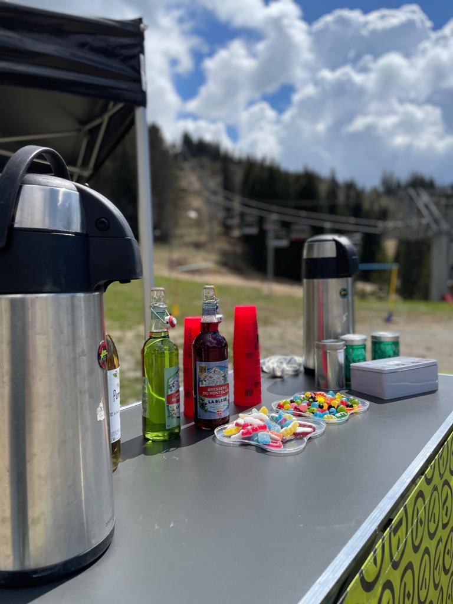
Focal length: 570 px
| the green glass bottle seen at (160, 374) - width (centimeters) | 8 |
| width of the dark glass bottle seen at (210, 367) (centimeters) | 7 |
| the green glass bottle seen at (160, 374) end-to-end length (centimeters) | 32 |
| longest side of the dark glass bottle seen at (210, 367) (centimeters) | 31 |
